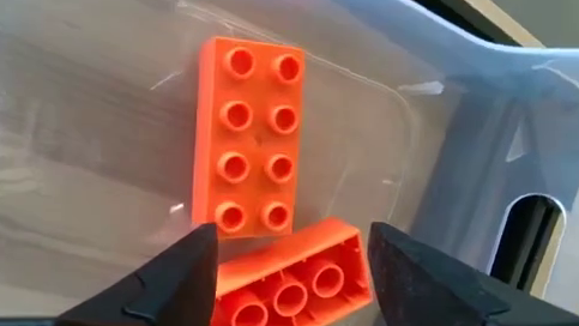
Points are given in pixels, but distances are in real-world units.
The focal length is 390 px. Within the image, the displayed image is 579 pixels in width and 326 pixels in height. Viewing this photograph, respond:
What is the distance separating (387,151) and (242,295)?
0.318 ft

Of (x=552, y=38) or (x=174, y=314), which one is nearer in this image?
(x=174, y=314)

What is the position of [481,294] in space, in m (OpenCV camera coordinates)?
(0.033, 0.022, 0.068)

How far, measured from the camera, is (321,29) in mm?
159

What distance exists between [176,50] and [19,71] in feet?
0.167

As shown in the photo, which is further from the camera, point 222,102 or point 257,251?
point 257,251

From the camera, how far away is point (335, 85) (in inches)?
6.66

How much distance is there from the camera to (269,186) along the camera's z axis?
0.431ft

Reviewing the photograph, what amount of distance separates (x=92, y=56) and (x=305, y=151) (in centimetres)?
9.0

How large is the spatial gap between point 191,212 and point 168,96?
0.150ft

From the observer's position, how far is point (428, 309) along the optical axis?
0.076 metres

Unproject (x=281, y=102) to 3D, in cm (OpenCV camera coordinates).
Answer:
(-0.3, -2.0, 13.0)

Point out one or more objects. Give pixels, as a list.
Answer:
- clear bin [2, 98]

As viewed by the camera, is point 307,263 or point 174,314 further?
point 307,263

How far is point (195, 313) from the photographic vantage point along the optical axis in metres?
0.079

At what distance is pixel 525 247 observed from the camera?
0.144 metres

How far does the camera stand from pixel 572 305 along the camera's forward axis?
0.126m

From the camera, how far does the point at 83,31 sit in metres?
0.123
